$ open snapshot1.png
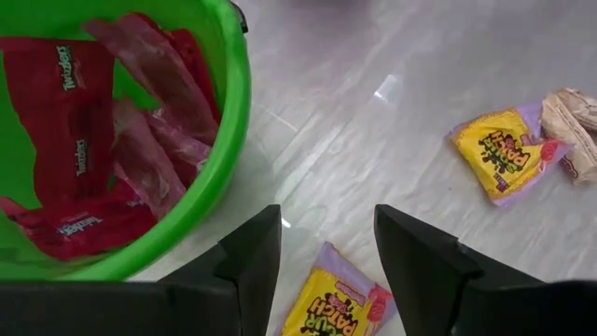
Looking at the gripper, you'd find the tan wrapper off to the right in this shot.
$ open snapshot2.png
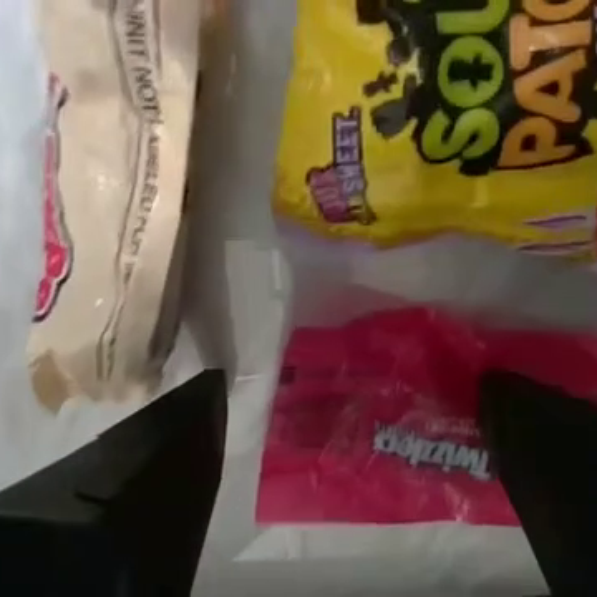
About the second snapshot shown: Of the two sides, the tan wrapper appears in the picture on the left.
